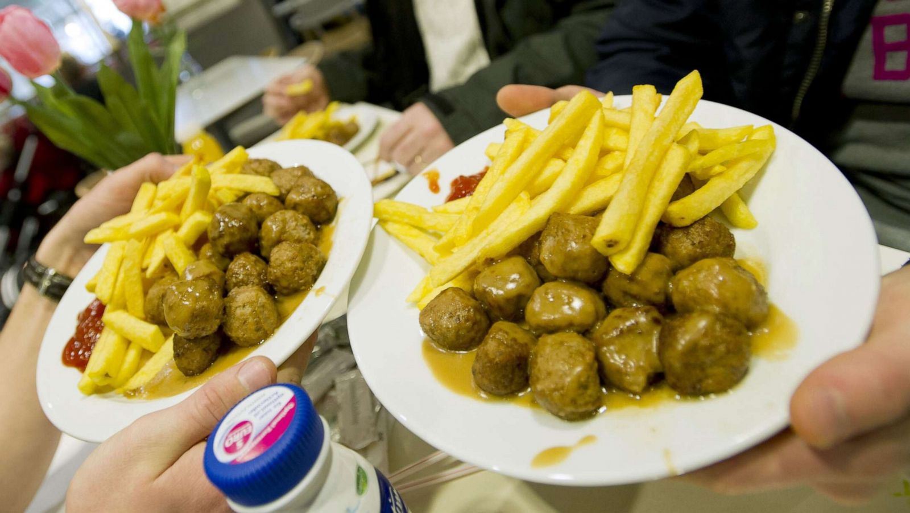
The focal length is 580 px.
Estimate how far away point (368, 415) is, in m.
0.33
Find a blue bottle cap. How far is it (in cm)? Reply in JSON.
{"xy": [264, 444], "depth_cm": 19.0}
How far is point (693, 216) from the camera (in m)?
0.28
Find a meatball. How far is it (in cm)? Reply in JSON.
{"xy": [720, 291], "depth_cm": 24.1}
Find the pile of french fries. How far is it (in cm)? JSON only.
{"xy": [587, 183], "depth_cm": 31.3}
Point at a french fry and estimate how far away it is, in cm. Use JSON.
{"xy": [645, 168], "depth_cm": 27.0}
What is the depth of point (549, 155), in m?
0.32
